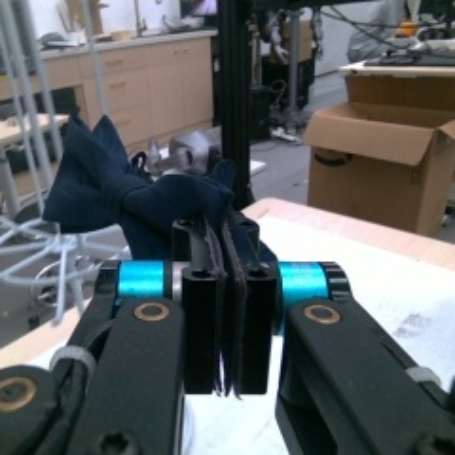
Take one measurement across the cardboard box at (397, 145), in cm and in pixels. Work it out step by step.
Real span ≈ 60.3 cm
Edges: (309, 123), (454, 160)
Apparent span = √((454 - 309)² + (160 - 123)²) = 150 px
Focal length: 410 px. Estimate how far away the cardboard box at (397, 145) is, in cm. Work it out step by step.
Distance from the camera = focal length · real span / apparent span = 410 · 60.3 / 150 = 164.8 cm
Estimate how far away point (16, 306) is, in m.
1.652
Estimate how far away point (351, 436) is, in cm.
5.2
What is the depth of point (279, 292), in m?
0.084
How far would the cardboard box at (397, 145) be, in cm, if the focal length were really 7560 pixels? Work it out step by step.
Distance from the camera = focal length · real span / apparent span = 7560 · 60.3 / 150 = 3039.1 cm
